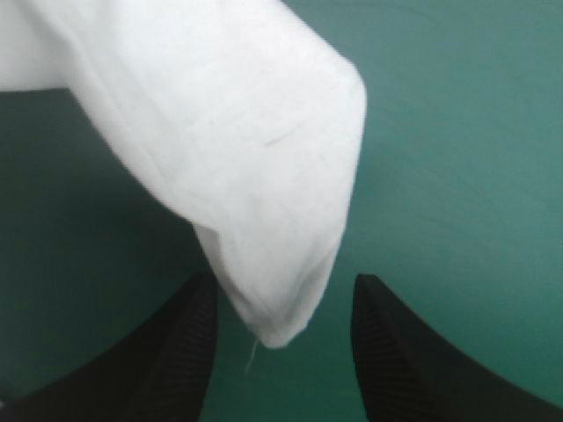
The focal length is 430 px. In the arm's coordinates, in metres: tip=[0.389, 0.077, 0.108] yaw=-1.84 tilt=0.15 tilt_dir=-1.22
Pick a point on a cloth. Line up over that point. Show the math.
Cloth: at (223, 103)
Going straight down, the gripper lands at: (280, 284)
Offset right in the picture ≈ -0.016 m
Offset up in the picture ≈ 0.054 m
Picture right, in the arm's axes = (cos(yaw), sin(yaw)) = (cos(-1.84), sin(-1.84)) = (-0.266, -0.964)
Picture up, in the arm's axes = (-sin(yaw), cos(yaw)) = (0.964, -0.266)
Move = offset right × picture right + offset up × picture up = -0.016 × (-0.266, -0.964) + 0.054 × (0.964, -0.266) = (0.056, 0.001) m
Goal = tip + move = (0.389, 0.077) + (0.056, 0.001) = (0.445, 0.078) m
Length of the move = √(0.056² + 0.001²) = 0.056 m
Lined up to begin with (within 0.02 m)? 0.056 ≥ 0.02, so no
